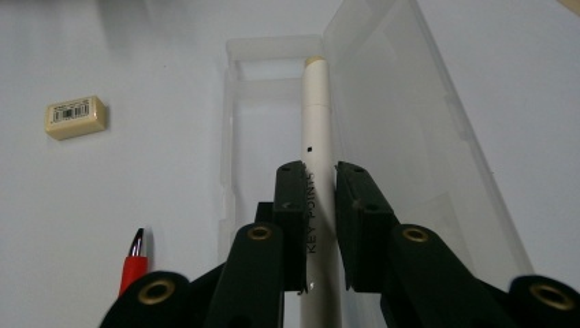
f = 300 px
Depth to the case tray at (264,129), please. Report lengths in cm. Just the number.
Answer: 20.7
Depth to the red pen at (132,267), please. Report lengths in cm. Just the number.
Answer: 15.5
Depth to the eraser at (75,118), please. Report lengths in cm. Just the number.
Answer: 19.7
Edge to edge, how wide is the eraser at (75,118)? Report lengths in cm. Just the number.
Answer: 2.6
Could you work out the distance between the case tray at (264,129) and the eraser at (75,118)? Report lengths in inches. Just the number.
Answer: 5.0
